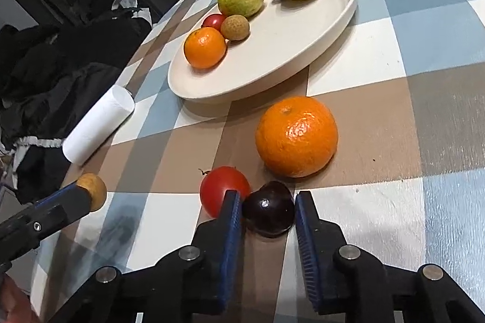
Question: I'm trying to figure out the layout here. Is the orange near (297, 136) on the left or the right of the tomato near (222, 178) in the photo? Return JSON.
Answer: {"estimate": "right"}

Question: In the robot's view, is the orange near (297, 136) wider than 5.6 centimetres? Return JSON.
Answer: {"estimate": false}

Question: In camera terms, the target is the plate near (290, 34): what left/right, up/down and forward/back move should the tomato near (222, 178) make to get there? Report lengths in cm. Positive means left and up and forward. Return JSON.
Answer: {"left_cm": -4.3, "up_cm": 10.9, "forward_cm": 8.5}

